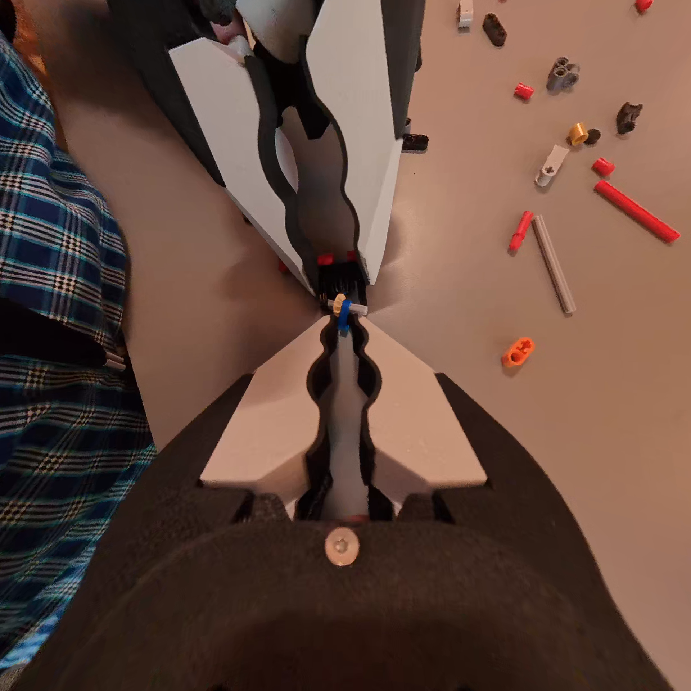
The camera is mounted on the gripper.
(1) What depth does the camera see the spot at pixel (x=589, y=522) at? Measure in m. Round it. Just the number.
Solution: 0.13
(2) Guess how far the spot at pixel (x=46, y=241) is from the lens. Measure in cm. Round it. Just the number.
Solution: 12
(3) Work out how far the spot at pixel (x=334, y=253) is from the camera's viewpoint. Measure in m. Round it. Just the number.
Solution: 0.17
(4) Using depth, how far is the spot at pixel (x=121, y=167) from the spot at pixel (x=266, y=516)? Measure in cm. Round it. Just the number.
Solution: 25
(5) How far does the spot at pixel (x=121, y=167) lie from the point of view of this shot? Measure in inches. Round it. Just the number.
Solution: 8
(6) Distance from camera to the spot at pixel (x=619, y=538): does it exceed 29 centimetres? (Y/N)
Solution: N
